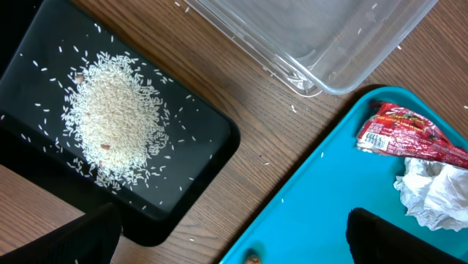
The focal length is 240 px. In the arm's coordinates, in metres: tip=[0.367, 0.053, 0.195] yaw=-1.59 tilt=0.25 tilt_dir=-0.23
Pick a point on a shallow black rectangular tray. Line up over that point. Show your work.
Shallow black rectangular tray: pixel (62, 28)
Spot straight below the gripper: (225, 126)
Error right in the picture ≈ -0.178 m
Error up in the picture ≈ 0.109 m
Picture right, in the arm's axes = (cos(yaw), sin(yaw)) = (cos(-1.59), sin(-1.59)) = (-0.019, -1.000)
Picture up, in the arm's axes = (-sin(yaw), cos(yaw)) = (1.000, -0.019)
Move = error right · picture right + error up · picture up = -0.178 · (-0.019, -1.000) + 0.109 · (1.000, -0.019) = (0.112, 0.176) m
Goal = tip + move = (0.367, 0.053) + (0.112, 0.176) = (0.479, 0.229) m
Length of the move = √(0.112² + 0.176²) = 0.209 m
Already lined up (within 0.02 m)? 0.209 ≥ 0.02, so no
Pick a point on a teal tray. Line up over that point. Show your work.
Teal tray: pixel (341, 180)
Spot straight below the gripper: (225, 126)
Error right in the picture ≈ 0.154 m
Error up in the picture ≈ -0.074 m
Picture right, in the arm's axes = (cos(yaw), sin(yaw)) = (cos(-1.59), sin(-1.59)) = (-0.019, -1.000)
Picture up, in the arm's axes = (-sin(yaw), cos(yaw)) = (1.000, -0.019)
Move = error right · picture right + error up · picture up = 0.154 · (-0.019, -1.000) + (-0.074) · (1.000, -0.019) = (-0.077, -0.153) m
Goal = tip + move = (0.367, 0.053) + (-0.077, -0.153) = (0.290, -0.100) m
Length of the move = √((-0.077)² + (-0.153)²) = 0.171 m
Already lined up (within 0.02 m)? 0.171 ≥ 0.02, so no
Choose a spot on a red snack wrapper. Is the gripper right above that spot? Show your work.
Red snack wrapper: pixel (398, 134)
Spot straight below the gripper: (225, 126)
Error right in the picture ≈ 0.203 m
Error up in the picture ≈ -0.006 m
Picture right, in the arm's axes = (cos(yaw), sin(yaw)) = (cos(-1.59), sin(-1.59)) = (-0.019, -1.000)
Picture up, in the arm's axes = (-sin(yaw), cos(yaw)) = (1.000, -0.019)
Move = error right · picture right + error up · picture up = 0.203 · (-0.019, -1.000) + (-0.006) · (1.000, -0.019) = (-0.010, -0.203) m
Goal = tip + move = (0.367, 0.053) + (-0.010, -0.203) = (0.357, -0.150) m
Length of the move = √((-0.010)² + (-0.203)²) = 0.203 m
Lined up (within 0.02 m)? 0.203 ≥ 0.02, so no
